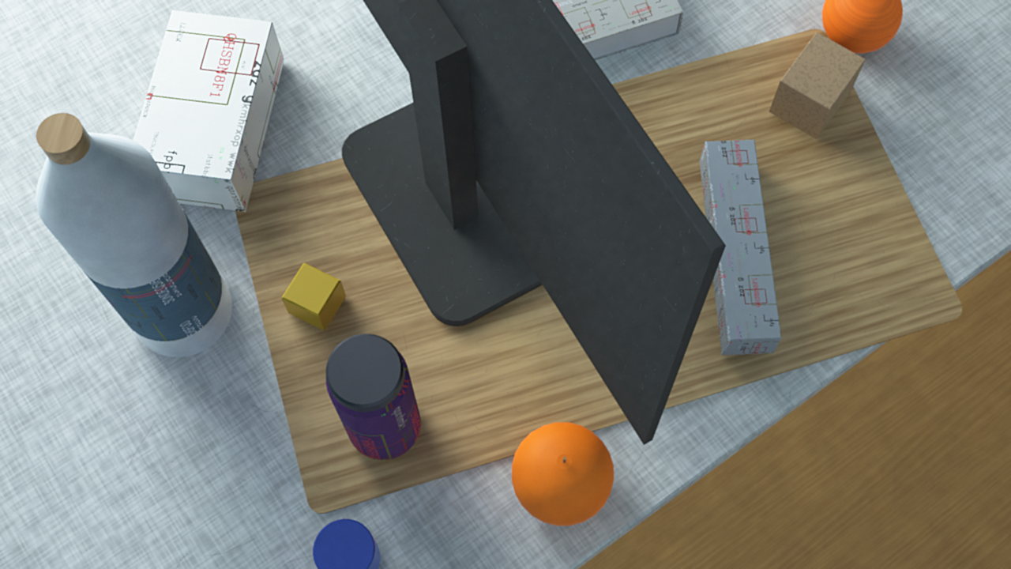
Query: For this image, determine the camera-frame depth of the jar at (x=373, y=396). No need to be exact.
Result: Depth: 88 centimetres.
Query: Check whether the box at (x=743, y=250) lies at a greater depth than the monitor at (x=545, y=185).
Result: Yes.
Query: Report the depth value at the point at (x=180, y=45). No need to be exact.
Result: Depth: 110 centimetres.
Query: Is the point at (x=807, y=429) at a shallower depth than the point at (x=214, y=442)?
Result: No.
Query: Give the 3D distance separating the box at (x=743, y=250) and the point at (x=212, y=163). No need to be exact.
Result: About 47 centimetres.
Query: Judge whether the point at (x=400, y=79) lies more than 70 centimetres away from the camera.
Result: Yes.
